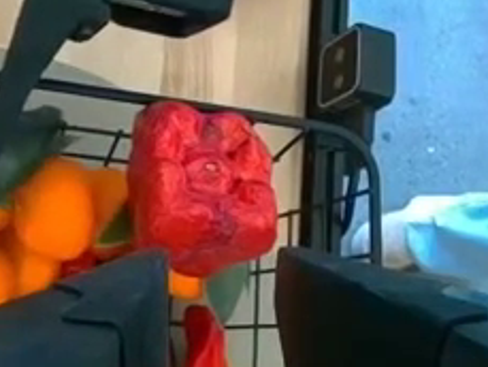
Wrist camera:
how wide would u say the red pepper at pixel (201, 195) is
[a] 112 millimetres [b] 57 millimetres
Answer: b
